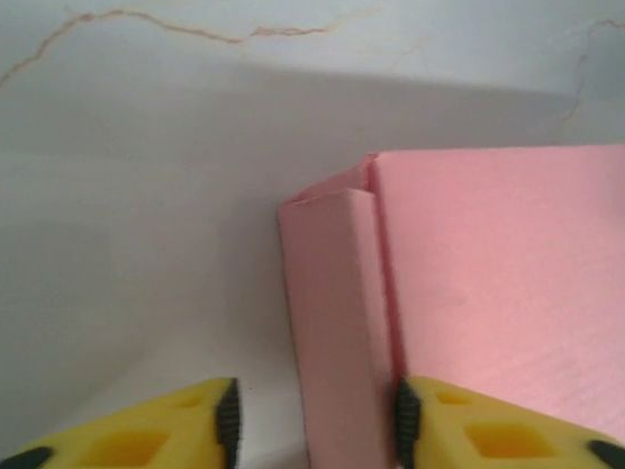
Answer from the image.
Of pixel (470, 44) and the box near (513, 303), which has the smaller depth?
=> the box near (513, 303)
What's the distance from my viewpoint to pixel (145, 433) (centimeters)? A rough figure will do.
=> 7cm
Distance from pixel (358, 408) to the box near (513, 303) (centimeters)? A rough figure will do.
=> 5cm
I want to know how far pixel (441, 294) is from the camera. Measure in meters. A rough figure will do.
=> 0.10m
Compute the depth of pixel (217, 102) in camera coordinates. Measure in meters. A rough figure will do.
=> 0.12m
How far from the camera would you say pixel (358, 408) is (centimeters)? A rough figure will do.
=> 10cm
